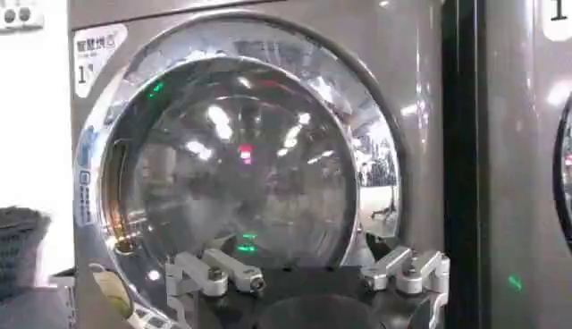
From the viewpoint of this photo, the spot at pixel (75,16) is 52.8 cm away.
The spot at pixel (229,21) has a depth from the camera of 49.2 cm.
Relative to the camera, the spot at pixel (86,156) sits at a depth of 52.6 cm.
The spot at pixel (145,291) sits 52.5 cm from the camera.
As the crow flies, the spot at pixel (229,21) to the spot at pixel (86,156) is 35.3 cm.
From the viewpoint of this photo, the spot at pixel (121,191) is 55.1 cm away.
